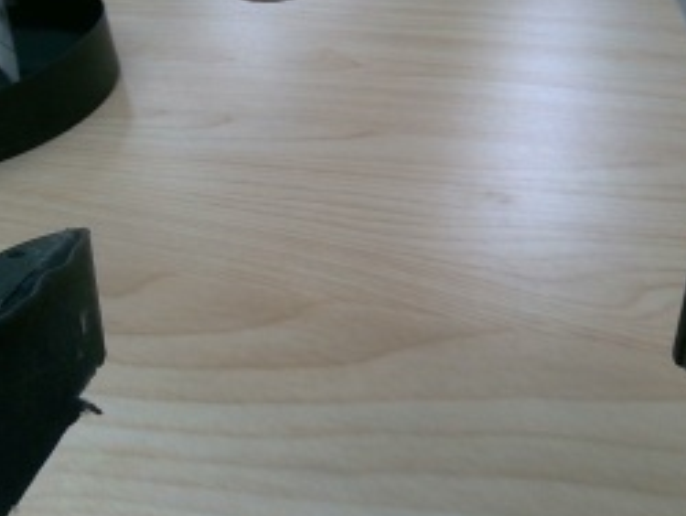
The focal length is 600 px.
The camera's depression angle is 44 deg.
